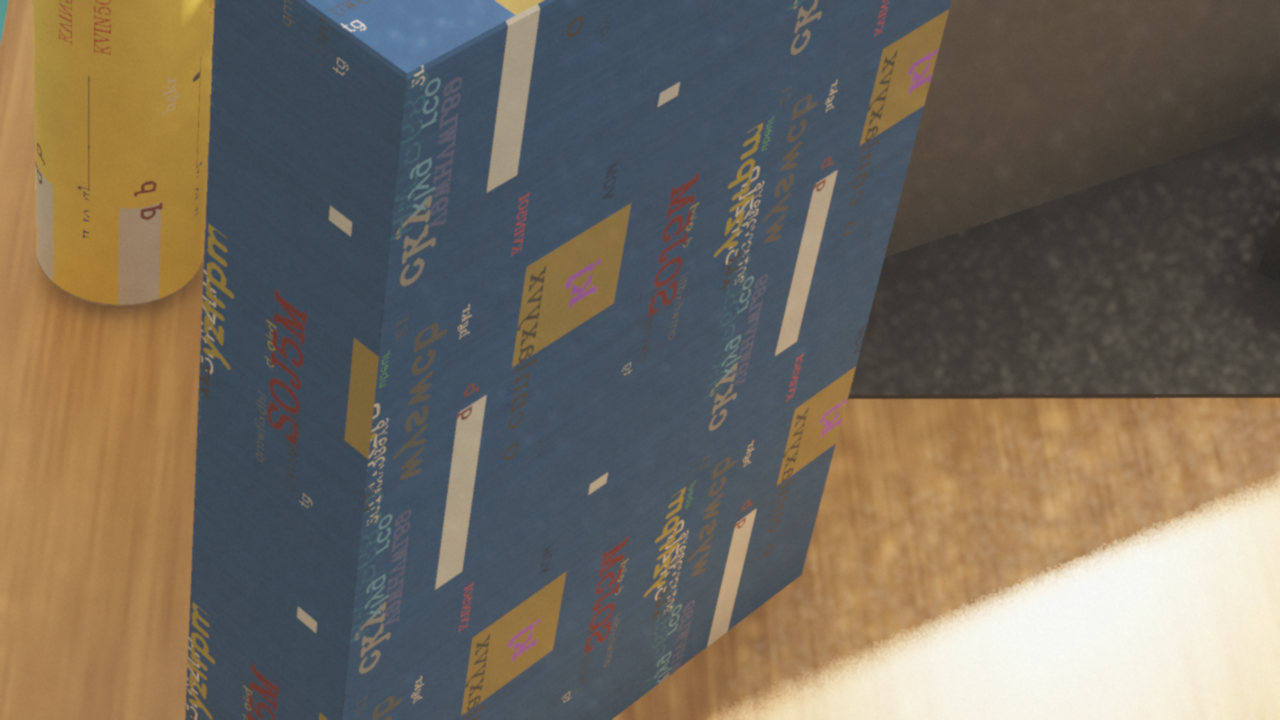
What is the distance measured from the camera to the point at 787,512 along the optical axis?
0.832 m

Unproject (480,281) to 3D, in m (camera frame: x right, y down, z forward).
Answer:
(-0.034, -0.017, 0.620)

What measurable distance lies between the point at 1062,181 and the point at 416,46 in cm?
48.7

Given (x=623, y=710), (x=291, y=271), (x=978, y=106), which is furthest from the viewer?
(x=978, y=106)

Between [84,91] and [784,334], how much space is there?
23.3cm

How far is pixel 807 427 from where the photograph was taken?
807 mm

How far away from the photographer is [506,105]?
0.587 meters

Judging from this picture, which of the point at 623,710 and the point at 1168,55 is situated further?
the point at 1168,55

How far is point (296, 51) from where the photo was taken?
1.887ft

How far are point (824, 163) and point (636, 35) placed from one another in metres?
0.118

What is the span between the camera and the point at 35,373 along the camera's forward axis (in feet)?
2.913

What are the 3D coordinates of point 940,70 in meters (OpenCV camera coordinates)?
(0.097, -0.093, 0.925)

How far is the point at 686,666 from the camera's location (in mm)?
839

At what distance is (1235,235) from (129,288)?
1.267 feet

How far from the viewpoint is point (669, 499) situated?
2.502 ft

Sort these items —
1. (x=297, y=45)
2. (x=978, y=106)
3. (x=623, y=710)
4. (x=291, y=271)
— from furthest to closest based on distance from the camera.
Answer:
1. (x=978, y=106)
2. (x=623, y=710)
3. (x=291, y=271)
4. (x=297, y=45)

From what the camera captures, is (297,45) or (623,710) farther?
(623,710)

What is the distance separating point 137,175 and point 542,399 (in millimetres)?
245

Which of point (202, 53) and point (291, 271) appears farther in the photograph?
point (202, 53)

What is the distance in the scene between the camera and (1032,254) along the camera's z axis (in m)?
0.990

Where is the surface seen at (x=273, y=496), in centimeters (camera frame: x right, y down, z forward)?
(-8.4, 3.1, 66.3)

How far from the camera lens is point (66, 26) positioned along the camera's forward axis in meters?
0.836

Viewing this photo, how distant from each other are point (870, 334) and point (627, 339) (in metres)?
0.272
